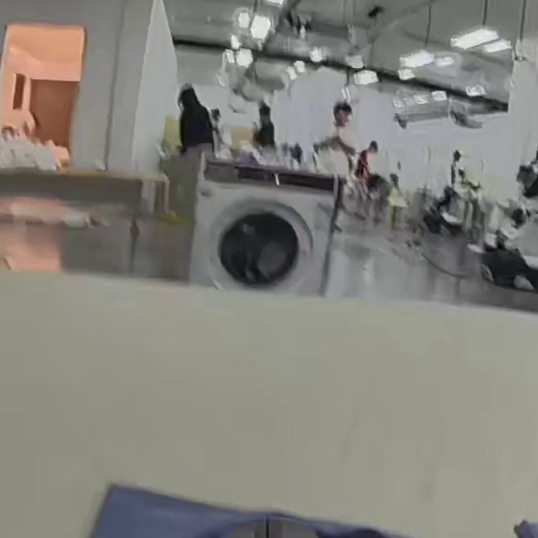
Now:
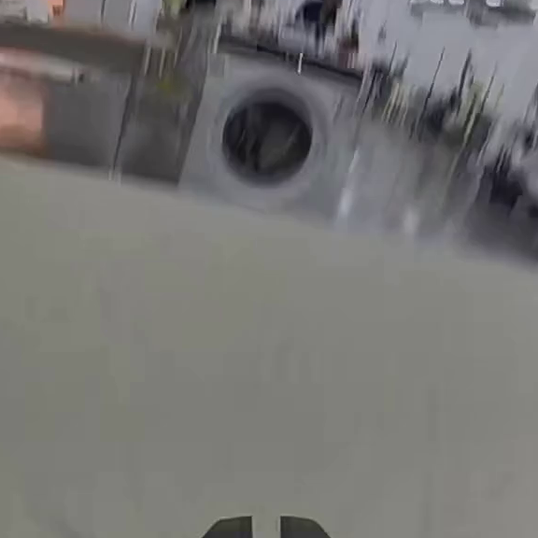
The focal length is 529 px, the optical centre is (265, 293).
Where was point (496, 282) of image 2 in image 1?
[458, 324]
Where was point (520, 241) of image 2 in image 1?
[527, 314]
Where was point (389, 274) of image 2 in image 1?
[354, 325]
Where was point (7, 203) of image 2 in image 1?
[38, 297]
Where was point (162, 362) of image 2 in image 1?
[158, 380]
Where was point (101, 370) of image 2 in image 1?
[112, 384]
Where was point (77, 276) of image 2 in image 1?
[95, 336]
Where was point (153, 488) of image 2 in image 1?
[147, 441]
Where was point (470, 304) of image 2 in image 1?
[428, 340]
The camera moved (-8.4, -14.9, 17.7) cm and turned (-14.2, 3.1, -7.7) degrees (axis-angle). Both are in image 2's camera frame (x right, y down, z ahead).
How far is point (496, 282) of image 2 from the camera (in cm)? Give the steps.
Match in image 1: (458, 324)
Lens distortion: too large to triangulate
Depth ≈ 104.6 cm
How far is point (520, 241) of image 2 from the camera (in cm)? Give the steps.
Match in image 1: (527, 314)
Lens distortion: too large to triangulate
Depth ≈ 404.2 cm
